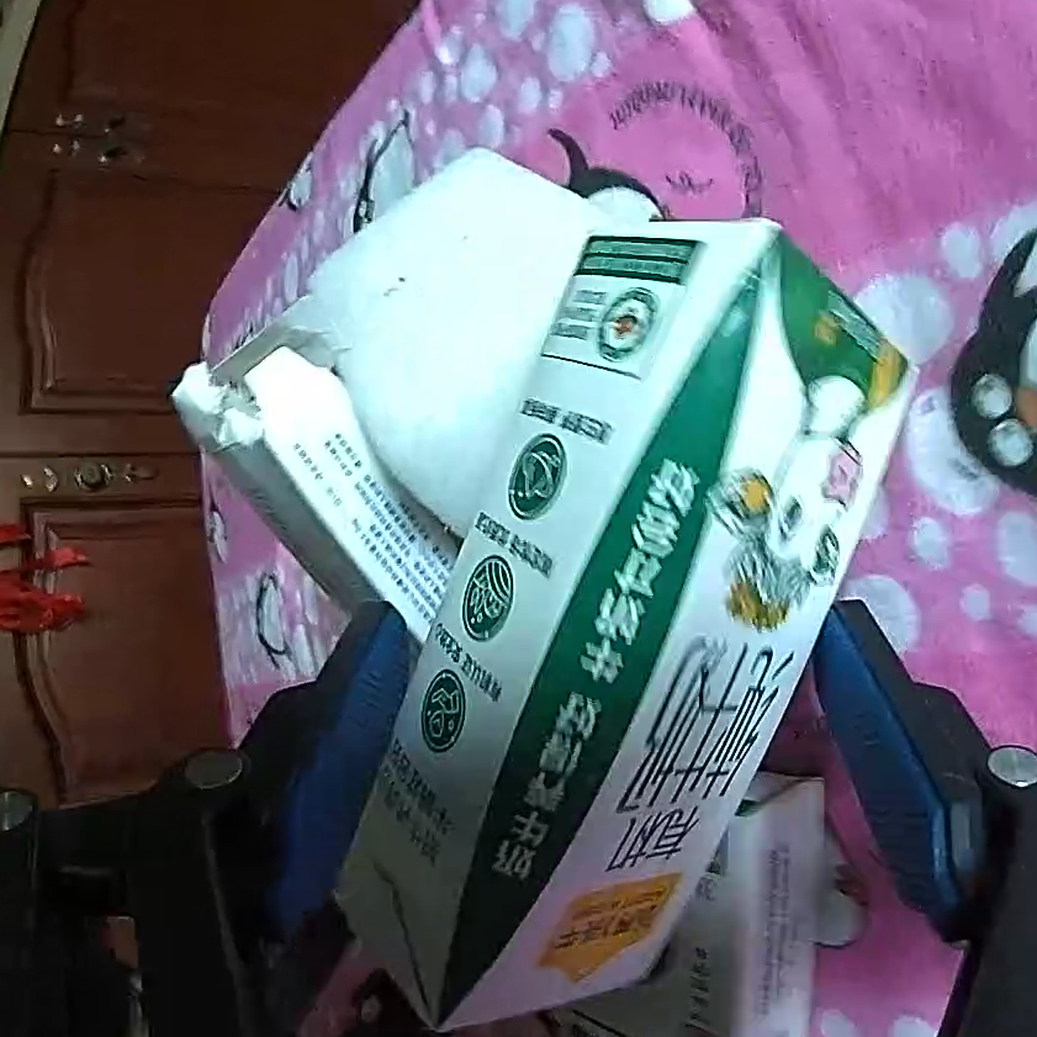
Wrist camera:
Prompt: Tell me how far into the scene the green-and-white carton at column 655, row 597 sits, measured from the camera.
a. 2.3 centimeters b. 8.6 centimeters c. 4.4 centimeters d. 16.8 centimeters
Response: b.

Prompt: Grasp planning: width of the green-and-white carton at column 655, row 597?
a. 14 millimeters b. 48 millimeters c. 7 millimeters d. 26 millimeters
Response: b.

